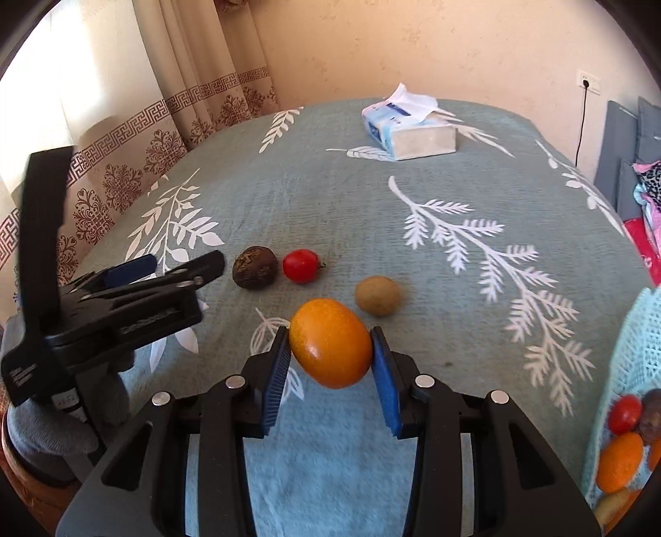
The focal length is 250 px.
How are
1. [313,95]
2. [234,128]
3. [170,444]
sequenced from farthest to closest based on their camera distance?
1. [313,95]
2. [234,128]
3. [170,444]

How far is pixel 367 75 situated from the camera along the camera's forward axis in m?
0.81

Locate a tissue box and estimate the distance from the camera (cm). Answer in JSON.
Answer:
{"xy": [409, 130], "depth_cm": 25.9}

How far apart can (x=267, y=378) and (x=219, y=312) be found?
0.13m

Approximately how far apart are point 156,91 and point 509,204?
73.2cm

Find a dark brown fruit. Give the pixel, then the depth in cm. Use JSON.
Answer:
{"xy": [254, 268], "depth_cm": 19.1}

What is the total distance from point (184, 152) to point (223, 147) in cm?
18.3

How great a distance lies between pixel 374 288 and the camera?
0.507 feet

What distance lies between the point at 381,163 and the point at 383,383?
0.880 ft

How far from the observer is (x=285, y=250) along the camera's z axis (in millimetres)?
226

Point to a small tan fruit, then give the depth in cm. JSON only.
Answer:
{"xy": [378, 295], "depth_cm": 15.3}

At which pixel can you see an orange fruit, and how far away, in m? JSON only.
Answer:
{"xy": [331, 343], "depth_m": 0.102}

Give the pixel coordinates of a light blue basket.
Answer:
(620,350)

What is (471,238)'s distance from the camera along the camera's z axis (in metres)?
0.19

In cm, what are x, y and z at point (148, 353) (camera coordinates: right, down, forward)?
(-15.9, 7.3, 17.7)

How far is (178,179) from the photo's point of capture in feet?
1.35

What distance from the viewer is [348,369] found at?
0.331ft

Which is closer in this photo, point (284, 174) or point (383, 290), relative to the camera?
point (383, 290)

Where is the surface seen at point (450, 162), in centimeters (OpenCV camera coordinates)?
(15.2, -13.5, 26.8)

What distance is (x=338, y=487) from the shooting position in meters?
0.10

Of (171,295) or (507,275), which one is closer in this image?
(171,295)

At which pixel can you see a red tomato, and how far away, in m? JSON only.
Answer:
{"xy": [302, 265], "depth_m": 0.184}

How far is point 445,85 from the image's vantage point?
758 mm
